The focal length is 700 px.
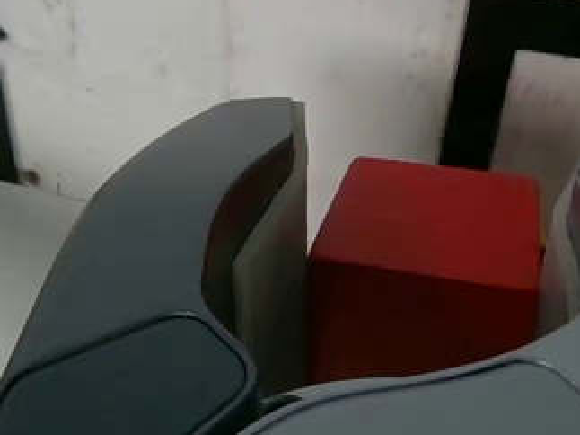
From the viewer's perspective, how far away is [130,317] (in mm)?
77

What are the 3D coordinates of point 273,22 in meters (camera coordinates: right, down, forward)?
(-0.005, -0.065, 0.232)

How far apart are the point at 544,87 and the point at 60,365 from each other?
19.1cm

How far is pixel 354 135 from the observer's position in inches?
9.75

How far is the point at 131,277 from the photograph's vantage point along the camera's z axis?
82 mm

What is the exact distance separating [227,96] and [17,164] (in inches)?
4.09

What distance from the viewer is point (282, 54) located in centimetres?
23.8

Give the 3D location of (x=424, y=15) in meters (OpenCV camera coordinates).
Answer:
(0.042, -0.064, 0.219)

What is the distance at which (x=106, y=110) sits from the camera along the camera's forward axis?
0.268 m

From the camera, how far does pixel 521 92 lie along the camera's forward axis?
224mm

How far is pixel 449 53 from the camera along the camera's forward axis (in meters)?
0.223

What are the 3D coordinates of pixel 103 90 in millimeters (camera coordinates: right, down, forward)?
(-71, -48, 263)

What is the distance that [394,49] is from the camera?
22.7 centimetres

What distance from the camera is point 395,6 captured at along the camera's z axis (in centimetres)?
21.9
